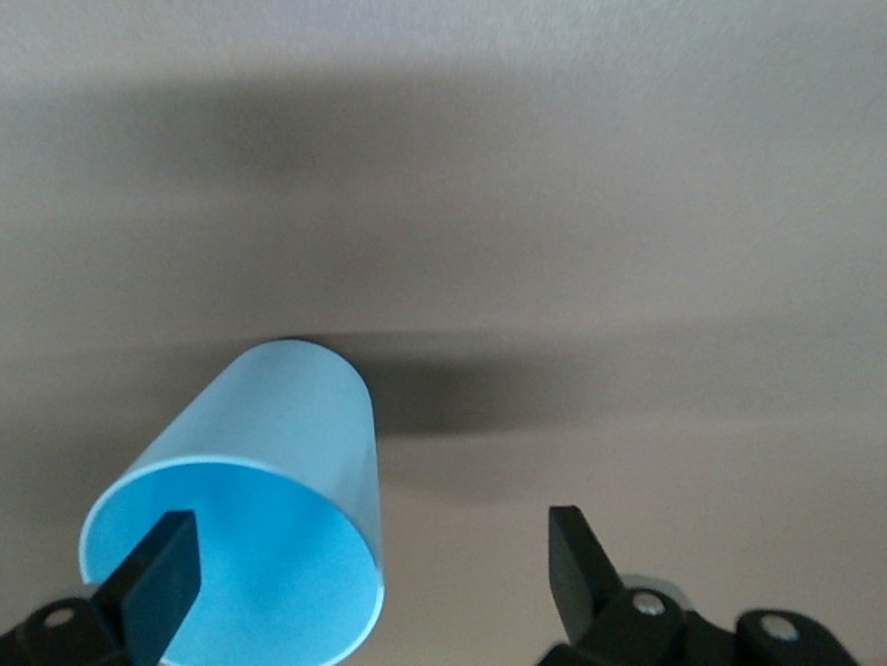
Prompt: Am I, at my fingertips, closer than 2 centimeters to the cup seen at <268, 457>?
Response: No.

